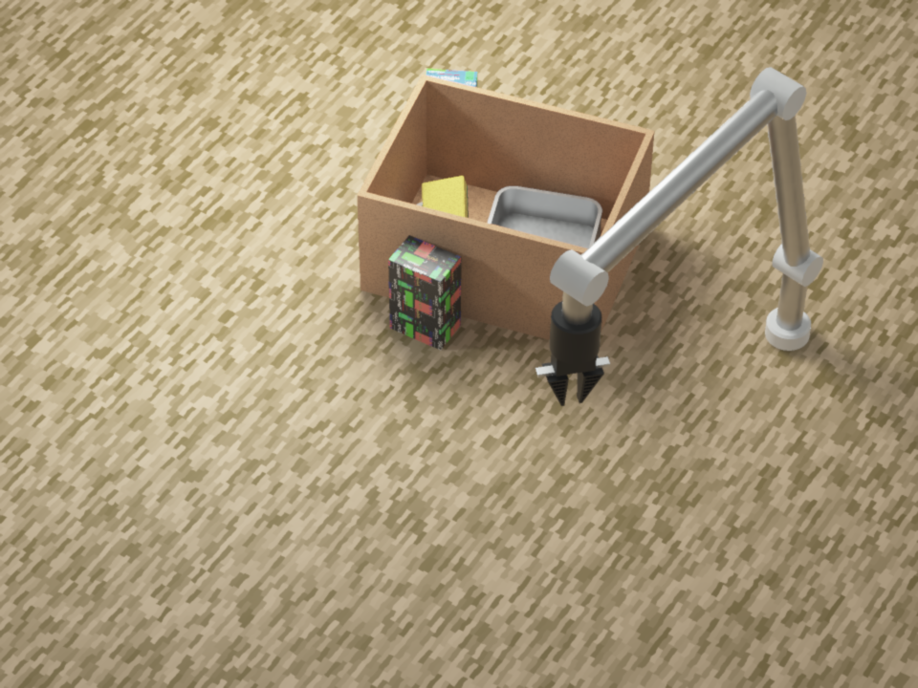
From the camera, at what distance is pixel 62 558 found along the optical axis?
388.2cm

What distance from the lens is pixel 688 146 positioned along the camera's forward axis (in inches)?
176.42

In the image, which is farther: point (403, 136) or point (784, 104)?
point (403, 136)

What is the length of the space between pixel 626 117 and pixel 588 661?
1.16 m

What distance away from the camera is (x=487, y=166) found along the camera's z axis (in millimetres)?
4365

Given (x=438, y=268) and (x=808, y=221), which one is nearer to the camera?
(x=438, y=268)

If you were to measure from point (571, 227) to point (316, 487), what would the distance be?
68.7cm

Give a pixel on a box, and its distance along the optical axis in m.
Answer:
(425, 291), 4.081 m

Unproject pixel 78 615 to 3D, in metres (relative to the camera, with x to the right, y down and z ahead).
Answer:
(-0.559, 0.400, 3.812)

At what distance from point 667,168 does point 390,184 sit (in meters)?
0.52

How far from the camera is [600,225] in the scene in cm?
429.1

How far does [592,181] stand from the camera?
4.30 m

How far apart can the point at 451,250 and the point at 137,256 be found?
0.56 metres

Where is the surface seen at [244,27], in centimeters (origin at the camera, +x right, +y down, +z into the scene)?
(-38.8, -57.3, 468.4)

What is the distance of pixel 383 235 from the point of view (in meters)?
4.13

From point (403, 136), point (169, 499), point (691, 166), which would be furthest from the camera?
point (403, 136)

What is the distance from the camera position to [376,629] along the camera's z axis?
12.461 ft

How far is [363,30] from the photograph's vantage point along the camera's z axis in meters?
4.68
